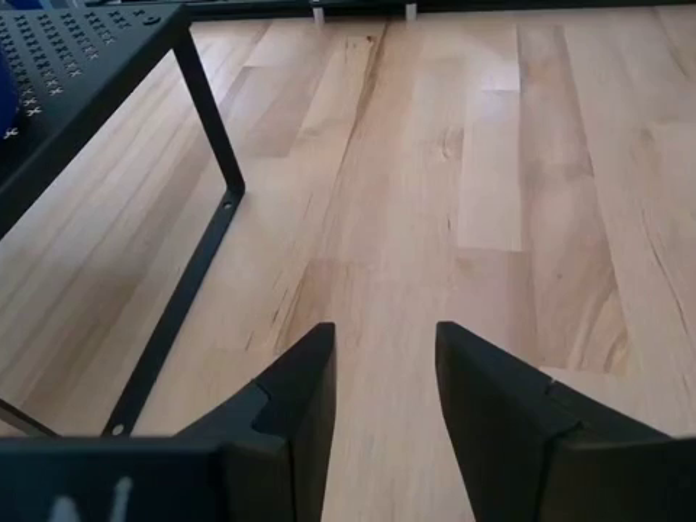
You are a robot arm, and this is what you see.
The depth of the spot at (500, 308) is 27.5 centimetres.
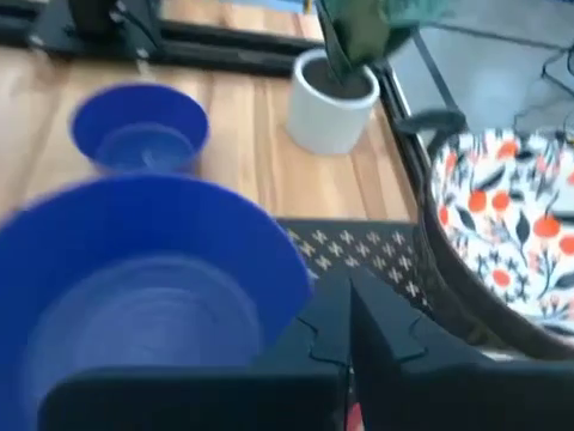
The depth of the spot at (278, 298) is 15.7 centimetres.
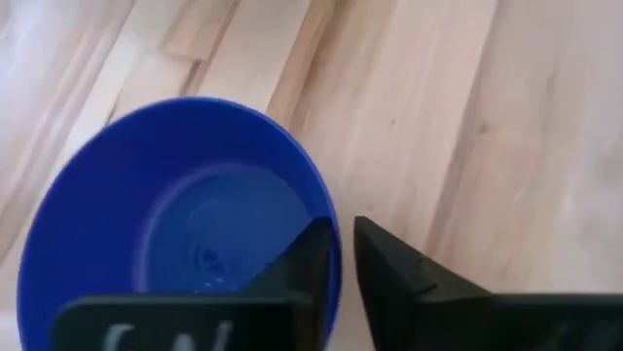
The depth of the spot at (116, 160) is 14.3 centimetres.
